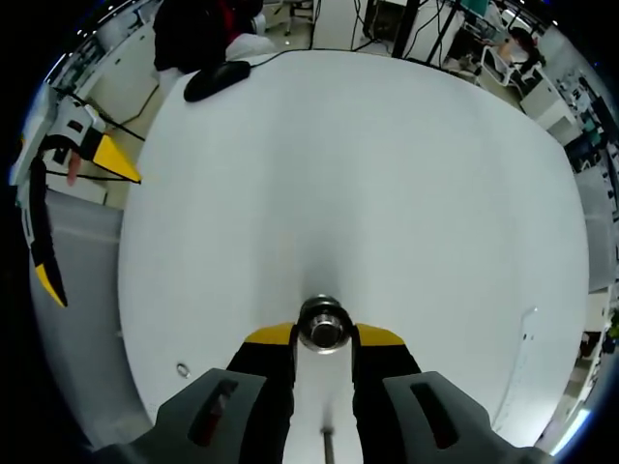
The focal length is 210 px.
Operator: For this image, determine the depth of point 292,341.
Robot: roughly 3.4 inches
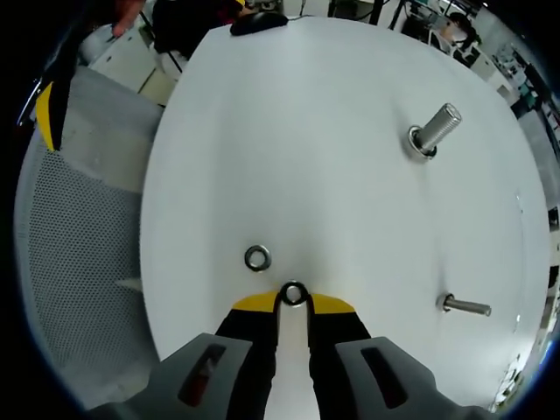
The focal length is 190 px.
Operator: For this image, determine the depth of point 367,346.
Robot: roughly 2.2 inches
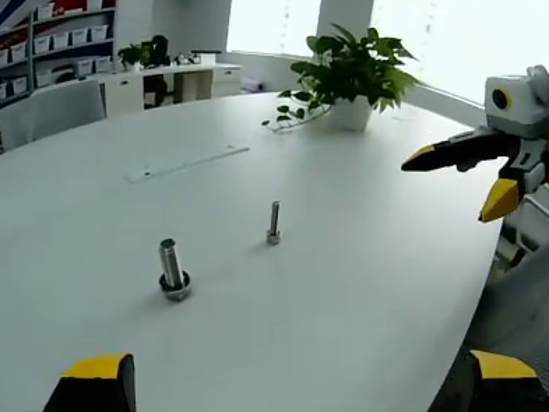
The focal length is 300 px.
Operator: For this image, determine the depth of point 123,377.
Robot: roughly 3.1 inches
